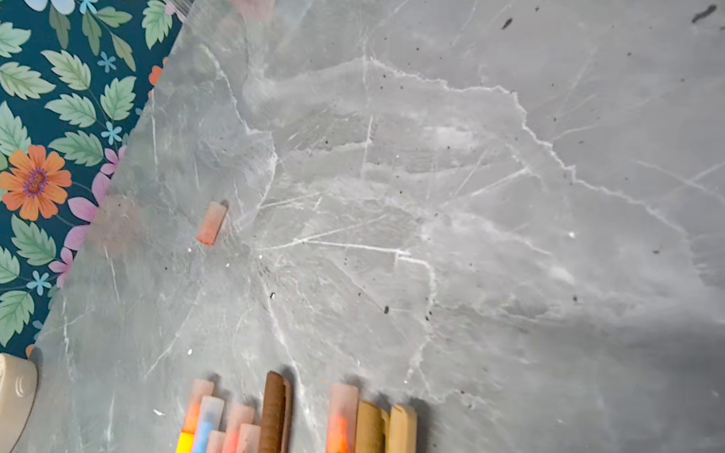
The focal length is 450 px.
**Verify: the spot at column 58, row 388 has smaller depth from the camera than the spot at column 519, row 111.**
no

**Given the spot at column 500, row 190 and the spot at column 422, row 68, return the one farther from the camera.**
spot at column 422, row 68

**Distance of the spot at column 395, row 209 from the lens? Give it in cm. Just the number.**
28.9

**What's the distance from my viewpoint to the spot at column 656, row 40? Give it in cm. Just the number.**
25.2

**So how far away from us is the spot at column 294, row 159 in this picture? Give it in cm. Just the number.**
37.5

